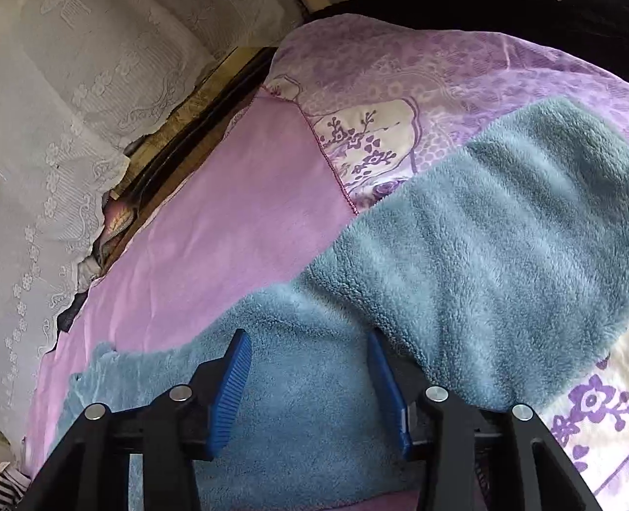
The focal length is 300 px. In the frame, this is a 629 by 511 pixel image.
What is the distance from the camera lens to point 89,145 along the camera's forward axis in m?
0.41

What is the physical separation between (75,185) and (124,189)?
0.386 feet

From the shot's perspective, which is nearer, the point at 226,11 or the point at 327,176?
the point at 327,176

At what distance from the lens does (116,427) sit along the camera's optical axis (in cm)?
6.1

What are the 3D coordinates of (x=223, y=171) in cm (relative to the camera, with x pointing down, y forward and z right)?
(-9.1, 30.9, -9.9)

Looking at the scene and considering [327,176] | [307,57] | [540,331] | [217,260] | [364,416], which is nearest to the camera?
[540,331]

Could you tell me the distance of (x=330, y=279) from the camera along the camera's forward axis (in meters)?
0.13

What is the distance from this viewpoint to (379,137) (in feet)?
0.64

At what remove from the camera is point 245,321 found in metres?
0.16

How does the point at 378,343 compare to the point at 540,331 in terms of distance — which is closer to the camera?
the point at 540,331

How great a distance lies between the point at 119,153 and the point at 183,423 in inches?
22.13

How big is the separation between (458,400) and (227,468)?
0.361 feet

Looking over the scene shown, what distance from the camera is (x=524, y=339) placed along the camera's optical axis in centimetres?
7.7

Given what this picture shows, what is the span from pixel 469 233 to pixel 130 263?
40.8 centimetres

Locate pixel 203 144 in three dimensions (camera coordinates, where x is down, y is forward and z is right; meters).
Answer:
(-0.218, 0.529, -0.216)

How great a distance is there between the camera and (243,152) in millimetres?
299

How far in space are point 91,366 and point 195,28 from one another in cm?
58.9

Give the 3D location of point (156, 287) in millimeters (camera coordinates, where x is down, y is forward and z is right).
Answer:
(35, 298, -175)

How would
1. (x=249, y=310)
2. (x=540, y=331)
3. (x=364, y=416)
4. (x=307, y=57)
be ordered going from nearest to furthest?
(x=540, y=331) → (x=364, y=416) → (x=249, y=310) → (x=307, y=57)

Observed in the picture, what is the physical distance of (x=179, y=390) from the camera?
7.5 cm

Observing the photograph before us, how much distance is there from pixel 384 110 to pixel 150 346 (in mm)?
291

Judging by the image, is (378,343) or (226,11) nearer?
(378,343)

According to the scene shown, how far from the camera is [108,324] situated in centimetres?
35.3
